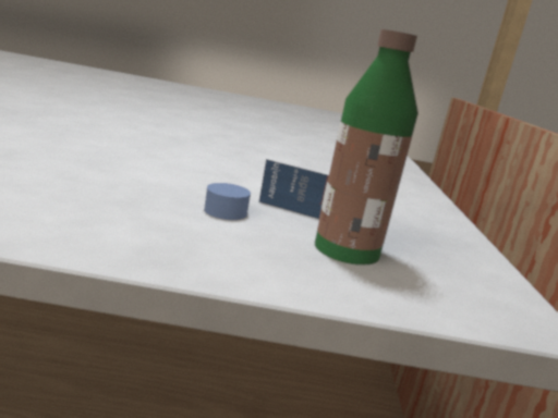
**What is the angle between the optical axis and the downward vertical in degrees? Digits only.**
71

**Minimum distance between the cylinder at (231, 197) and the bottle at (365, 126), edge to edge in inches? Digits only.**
3.0

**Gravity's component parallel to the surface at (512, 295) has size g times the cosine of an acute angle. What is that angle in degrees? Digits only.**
90

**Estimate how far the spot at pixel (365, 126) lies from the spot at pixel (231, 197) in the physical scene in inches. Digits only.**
5.9

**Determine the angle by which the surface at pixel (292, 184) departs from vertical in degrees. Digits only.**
0

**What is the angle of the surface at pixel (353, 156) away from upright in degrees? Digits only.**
0

